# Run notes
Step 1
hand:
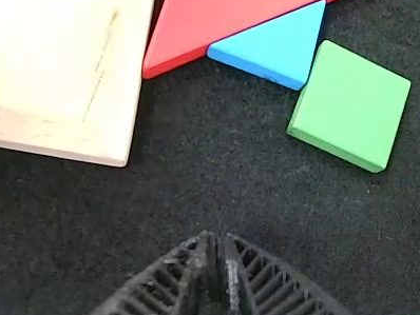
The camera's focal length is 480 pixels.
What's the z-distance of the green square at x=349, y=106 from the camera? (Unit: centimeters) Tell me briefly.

Around 16.2 centimeters.

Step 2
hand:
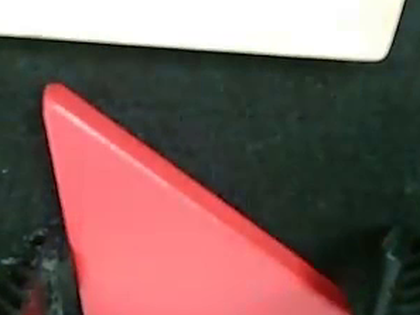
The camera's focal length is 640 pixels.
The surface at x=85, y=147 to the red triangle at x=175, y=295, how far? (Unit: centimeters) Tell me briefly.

Best guess: 3.3 centimeters.

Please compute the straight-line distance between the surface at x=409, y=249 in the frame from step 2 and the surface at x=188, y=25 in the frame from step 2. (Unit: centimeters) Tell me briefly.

approx 5.3 centimeters

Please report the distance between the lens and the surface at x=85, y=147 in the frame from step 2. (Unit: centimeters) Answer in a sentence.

The camera is 10.8 centimeters from the surface at x=85, y=147 in the frame from step 2.

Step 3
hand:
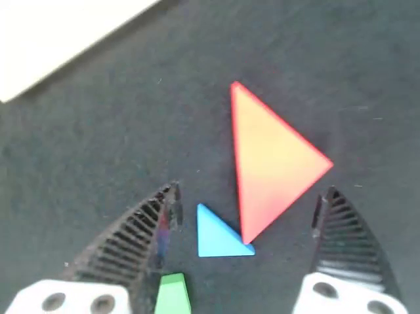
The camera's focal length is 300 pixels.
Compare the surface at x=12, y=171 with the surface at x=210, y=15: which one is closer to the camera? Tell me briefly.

The surface at x=210, y=15, by the look of it.

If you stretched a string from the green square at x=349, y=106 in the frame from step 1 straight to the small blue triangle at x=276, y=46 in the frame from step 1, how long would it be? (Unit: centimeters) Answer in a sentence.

I'd say 3.3 centimeters.

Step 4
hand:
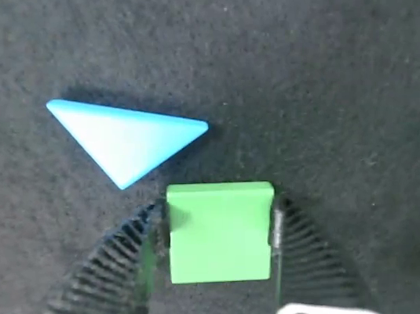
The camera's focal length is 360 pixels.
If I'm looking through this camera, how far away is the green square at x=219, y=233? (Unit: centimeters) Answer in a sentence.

It's about 11.6 centimeters away.

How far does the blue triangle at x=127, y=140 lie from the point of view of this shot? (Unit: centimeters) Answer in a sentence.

It's about 10.7 centimeters away.

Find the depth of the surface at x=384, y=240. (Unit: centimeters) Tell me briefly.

Approximately 13.1 centimeters.

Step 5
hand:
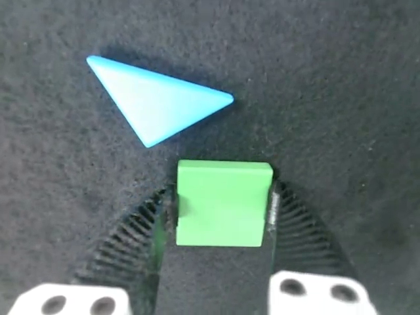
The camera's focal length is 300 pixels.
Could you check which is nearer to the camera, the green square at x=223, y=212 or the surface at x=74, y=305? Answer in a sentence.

That's the surface at x=74, y=305.

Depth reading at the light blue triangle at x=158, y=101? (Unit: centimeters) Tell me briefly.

9.7 centimeters, roughly.

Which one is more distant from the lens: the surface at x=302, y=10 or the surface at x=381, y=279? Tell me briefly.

Farther: the surface at x=381, y=279

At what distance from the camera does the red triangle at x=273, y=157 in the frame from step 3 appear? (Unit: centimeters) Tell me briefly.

Maybe 15.8 centimeters.

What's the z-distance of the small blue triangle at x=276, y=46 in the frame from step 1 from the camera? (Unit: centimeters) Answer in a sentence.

I'd estimate 16.5 centimeters.

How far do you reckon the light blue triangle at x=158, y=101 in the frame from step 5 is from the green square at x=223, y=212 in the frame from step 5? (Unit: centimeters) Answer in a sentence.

The distance is about 4.9 centimeters.

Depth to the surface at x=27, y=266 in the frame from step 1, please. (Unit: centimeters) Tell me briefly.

14.0 centimeters, roughly.

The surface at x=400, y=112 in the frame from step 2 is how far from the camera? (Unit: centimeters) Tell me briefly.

Somewhere near 11.6 centimeters.

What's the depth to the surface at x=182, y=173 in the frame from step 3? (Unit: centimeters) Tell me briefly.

16.8 centimeters from the camera.

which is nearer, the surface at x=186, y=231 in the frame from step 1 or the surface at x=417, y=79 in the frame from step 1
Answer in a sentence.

The surface at x=186, y=231 in the frame from step 1 is closest.

